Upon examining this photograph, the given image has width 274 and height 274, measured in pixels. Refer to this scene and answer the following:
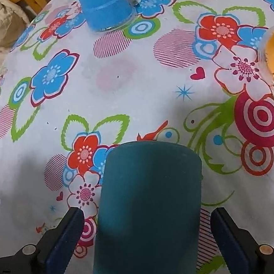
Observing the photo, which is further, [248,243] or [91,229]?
[91,229]

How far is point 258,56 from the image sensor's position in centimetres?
16.6

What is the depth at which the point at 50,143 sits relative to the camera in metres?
0.201

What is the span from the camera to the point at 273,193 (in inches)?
4.71

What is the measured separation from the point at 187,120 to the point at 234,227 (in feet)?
0.330

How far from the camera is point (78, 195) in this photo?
168 mm

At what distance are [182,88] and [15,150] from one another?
21.6 centimetres

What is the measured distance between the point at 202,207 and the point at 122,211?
0.072 meters

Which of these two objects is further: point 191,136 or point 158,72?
point 158,72

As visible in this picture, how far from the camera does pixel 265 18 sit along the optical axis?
7.21 inches

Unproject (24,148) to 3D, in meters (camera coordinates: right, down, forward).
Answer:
(-0.141, 0.011, 0.213)

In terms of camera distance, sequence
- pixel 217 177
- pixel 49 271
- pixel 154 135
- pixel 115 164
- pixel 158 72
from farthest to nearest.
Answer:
1. pixel 158 72
2. pixel 154 135
3. pixel 217 177
4. pixel 115 164
5. pixel 49 271

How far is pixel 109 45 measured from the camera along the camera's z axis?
22.9 centimetres

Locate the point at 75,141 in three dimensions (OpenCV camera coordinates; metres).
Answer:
(-0.063, 0.004, 0.190)

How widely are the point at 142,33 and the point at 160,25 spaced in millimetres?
25

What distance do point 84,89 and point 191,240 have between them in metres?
0.188

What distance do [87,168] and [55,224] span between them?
0.066 meters

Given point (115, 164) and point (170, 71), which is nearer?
point (115, 164)

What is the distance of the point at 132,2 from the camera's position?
0.823 feet

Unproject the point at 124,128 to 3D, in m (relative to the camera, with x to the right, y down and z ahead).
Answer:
(-0.012, -0.008, 0.178)

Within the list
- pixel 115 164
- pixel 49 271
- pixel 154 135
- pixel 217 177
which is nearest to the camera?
pixel 49 271

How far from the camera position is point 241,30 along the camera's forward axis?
184 mm

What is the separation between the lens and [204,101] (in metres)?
0.165
